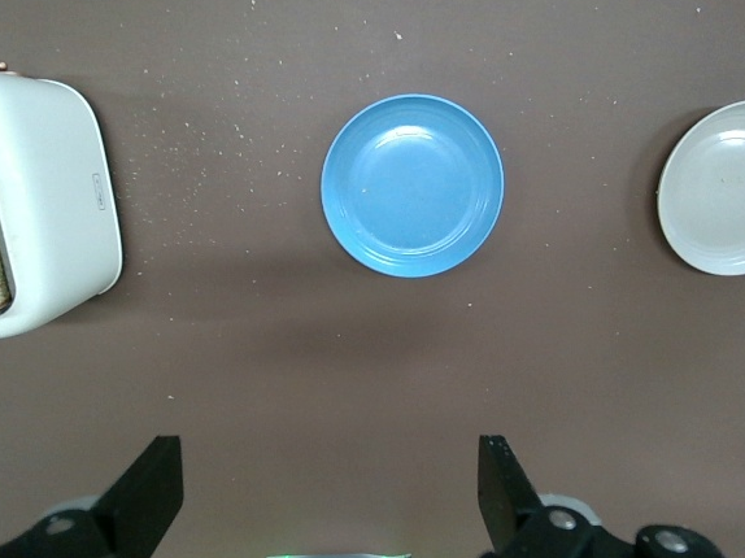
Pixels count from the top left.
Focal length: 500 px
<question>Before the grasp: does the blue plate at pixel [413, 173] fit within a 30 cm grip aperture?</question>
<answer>Yes</answer>
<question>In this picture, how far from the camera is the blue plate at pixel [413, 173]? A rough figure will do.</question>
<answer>56 cm</answer>
